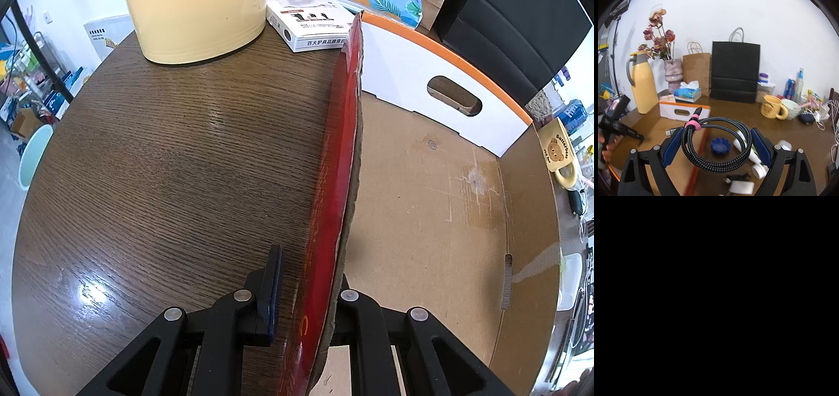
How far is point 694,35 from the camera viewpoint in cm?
48.6

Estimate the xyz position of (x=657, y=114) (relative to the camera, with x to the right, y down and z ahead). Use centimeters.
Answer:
(-24.5, 4.8, 32.5)

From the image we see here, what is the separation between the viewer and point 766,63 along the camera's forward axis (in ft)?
1.584

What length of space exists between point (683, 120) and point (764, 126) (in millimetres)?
322

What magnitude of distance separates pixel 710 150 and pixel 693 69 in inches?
18.56

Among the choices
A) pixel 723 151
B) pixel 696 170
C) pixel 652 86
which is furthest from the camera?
pixel 652 86

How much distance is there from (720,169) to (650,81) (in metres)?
0.459

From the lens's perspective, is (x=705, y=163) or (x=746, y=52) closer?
(x=705, y=163)

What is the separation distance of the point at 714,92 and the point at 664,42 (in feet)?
1.389

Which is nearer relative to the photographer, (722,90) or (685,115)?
(685,115)

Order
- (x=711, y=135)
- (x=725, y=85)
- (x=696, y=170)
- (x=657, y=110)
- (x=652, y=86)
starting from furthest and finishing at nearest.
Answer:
(x=725, y=85)
(x=652, y=86)
(x=657, y=110)
(x=711, y=135)
(x=696, y=170)

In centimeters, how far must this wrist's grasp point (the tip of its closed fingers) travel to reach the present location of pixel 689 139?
4.7

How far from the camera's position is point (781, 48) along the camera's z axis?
40.4 centimetres

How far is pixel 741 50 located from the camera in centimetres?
39.9

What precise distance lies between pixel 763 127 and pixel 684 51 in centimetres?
65.1

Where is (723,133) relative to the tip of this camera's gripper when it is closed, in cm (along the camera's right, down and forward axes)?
(2.1, 6.7, 17.0)

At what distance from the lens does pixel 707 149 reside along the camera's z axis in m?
0.238

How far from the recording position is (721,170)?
7.3 cm

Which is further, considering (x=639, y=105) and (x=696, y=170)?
(x=639, y=105)

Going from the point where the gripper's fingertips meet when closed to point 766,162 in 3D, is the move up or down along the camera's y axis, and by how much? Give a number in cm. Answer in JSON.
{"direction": "down", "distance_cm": 1.7}

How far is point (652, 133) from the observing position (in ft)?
0.856

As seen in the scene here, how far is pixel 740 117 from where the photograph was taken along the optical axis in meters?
0.377

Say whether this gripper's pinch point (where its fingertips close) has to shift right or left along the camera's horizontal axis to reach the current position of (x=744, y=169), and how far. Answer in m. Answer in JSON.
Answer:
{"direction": "right", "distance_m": 0.067}

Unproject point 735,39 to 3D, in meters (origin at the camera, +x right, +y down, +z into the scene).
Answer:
(0.114, -0.381, 0.456)

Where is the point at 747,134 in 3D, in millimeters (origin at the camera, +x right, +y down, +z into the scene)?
(38, 40, 108)

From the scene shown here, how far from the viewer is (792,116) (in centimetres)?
33.0

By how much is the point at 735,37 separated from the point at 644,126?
0.633 metres
